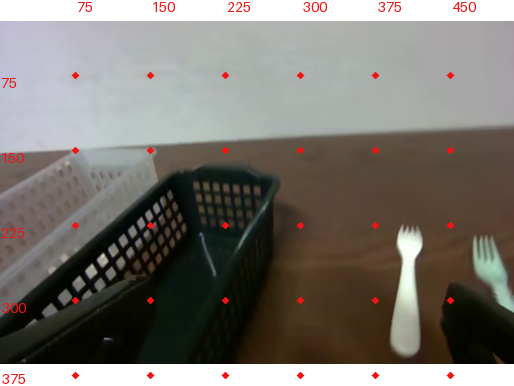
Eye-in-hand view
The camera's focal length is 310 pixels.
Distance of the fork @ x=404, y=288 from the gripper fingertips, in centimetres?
23 centimetres
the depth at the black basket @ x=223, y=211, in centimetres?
35 centimetres
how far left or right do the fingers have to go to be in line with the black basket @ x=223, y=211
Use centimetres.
9 centimetres to the left
